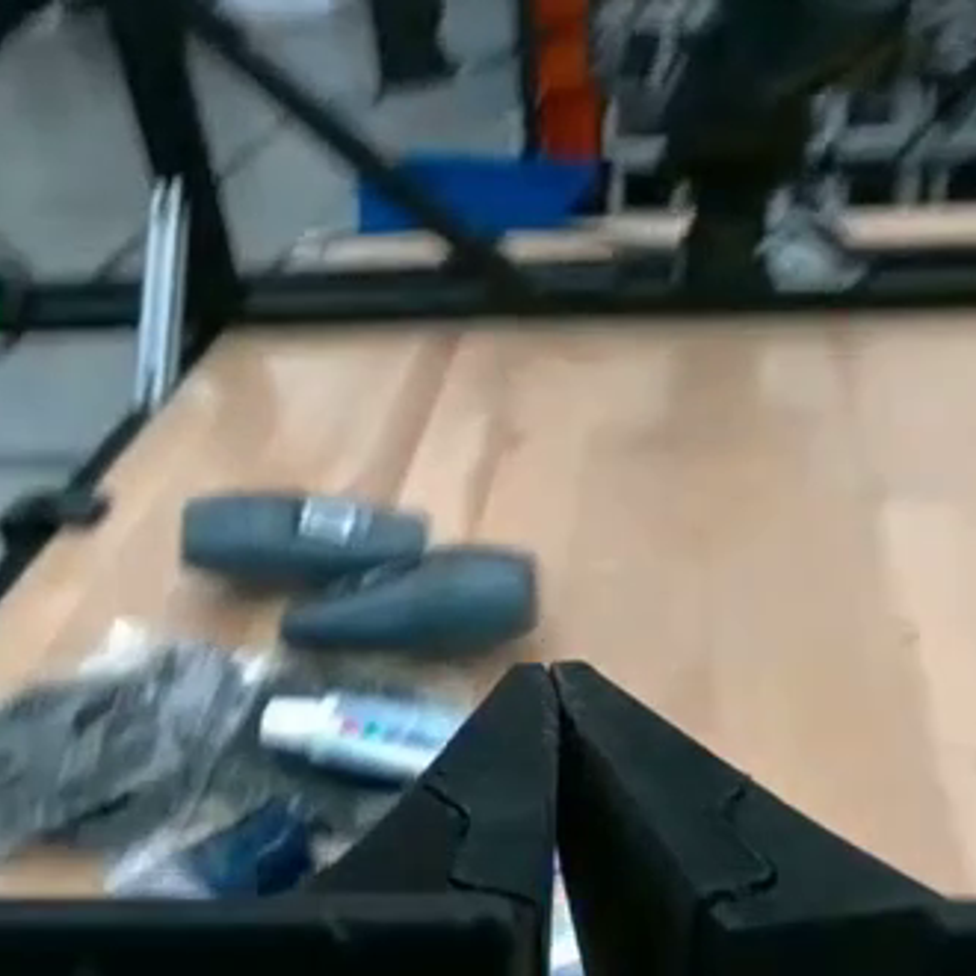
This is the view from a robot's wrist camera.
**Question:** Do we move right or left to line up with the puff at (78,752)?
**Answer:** That's left.

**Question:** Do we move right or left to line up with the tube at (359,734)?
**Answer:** That's left.

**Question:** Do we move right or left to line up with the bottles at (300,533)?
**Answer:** That's left.

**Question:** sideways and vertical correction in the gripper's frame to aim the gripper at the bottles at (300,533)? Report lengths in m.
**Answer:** The gripper should go 0.079 m to the left and 0.096 m down.

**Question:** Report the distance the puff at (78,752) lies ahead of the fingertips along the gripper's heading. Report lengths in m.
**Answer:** I'd say 0.213 m.

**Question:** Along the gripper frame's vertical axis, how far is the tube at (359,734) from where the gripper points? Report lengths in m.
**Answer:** The gripper's vertical error to the tube at (359,734), expressed in its own frame, is 0.131 m down.

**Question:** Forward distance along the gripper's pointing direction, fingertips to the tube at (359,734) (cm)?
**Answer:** That'd be 20.2 cm.

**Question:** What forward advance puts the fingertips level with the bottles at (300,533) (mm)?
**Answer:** Approximately 315 mm.

